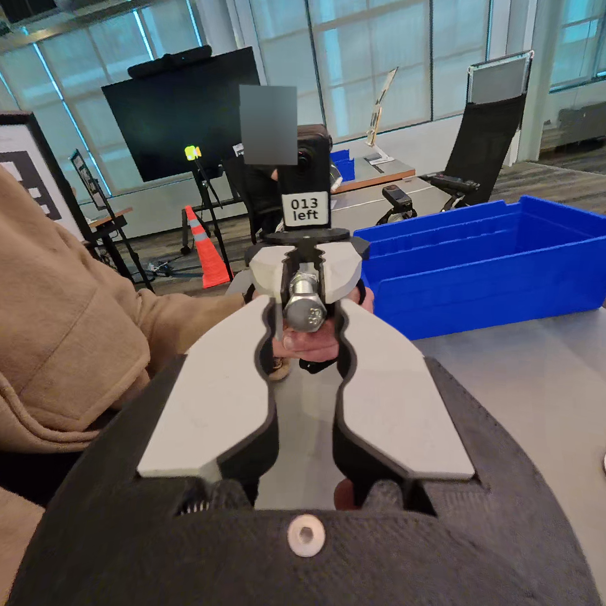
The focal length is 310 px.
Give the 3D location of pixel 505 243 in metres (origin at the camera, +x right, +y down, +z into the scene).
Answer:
(0.346, -0.099, 0.530)

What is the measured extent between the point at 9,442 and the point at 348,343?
258mm

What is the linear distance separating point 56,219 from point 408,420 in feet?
3.18

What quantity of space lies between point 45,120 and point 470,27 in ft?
19.92

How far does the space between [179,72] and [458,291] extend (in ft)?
13.54

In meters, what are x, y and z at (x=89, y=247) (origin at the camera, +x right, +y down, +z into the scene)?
(-0.569, -0.145, 0.842)

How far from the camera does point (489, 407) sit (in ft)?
0.95

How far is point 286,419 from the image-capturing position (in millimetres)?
333

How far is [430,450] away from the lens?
0.215 feet

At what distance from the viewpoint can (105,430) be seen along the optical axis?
0.07 metres

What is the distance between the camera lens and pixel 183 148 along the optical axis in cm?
370.1

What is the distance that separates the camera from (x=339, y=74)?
440.7cm

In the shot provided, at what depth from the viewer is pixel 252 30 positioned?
4180 mm

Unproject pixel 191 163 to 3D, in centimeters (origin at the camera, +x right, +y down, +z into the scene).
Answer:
(-131.4, -163.3, 377.3)

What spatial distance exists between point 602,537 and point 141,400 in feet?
0.95

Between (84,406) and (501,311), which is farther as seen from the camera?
(501,311)

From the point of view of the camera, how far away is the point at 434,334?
398mm

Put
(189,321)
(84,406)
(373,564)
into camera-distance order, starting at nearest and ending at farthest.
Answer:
(373,564)
(84,406)
(189,321)

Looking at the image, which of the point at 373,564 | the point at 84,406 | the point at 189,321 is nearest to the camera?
the point at 373,564

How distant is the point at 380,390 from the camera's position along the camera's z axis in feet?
0.27

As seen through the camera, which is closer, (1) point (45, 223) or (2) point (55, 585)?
(2) point (55, 585)

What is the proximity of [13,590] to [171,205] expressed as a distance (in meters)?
5.54
